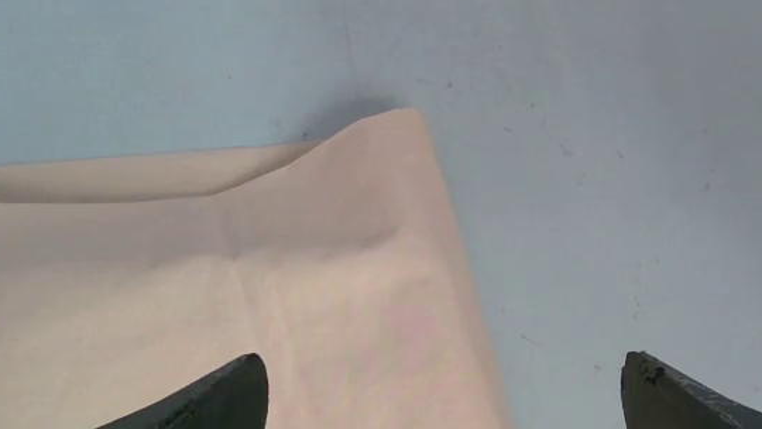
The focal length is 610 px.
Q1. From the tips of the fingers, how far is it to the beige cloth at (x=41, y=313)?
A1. 0.275 m

